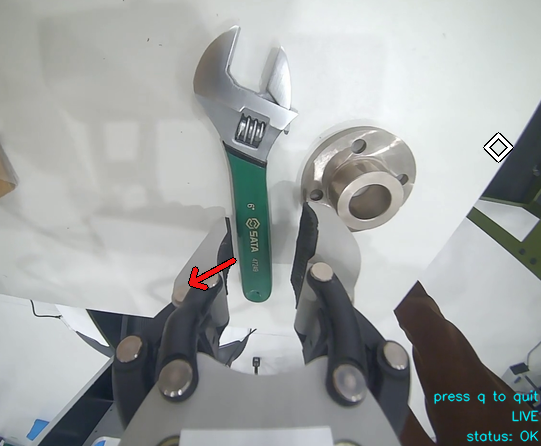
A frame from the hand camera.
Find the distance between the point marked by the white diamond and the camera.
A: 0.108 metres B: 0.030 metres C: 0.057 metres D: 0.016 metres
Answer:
A
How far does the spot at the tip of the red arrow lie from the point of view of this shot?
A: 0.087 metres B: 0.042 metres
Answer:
A
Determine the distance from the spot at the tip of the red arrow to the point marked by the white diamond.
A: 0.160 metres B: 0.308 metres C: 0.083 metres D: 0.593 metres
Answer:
A
